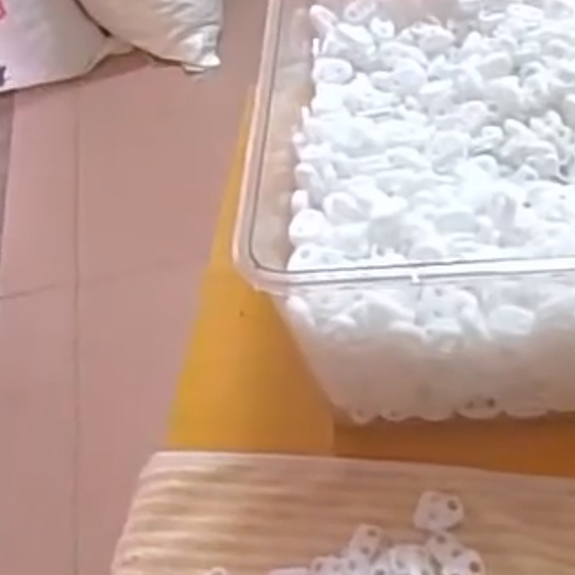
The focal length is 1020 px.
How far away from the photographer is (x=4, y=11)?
59.37 inches

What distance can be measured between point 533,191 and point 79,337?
0.856m

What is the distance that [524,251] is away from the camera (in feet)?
1.550

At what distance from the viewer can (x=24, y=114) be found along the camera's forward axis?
161.2 centimetres

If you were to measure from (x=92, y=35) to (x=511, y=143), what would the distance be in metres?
1.260

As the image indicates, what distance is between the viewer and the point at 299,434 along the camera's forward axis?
54.0 cm

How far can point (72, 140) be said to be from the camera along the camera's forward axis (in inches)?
61.17

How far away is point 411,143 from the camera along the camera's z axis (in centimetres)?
52.7

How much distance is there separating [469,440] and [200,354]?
153mm

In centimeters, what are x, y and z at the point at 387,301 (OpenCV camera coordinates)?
(4.5, 0.6, 45.3)

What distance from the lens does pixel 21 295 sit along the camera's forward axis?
52.42 inches

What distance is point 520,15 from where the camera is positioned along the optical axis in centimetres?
57.2

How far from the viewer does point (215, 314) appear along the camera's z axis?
58.5 cm

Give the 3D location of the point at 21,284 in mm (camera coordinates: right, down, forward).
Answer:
(-336, -7, 1342)

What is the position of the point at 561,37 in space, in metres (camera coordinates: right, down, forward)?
(0.153, -0.139, 0.548)

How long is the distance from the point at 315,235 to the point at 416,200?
54mm
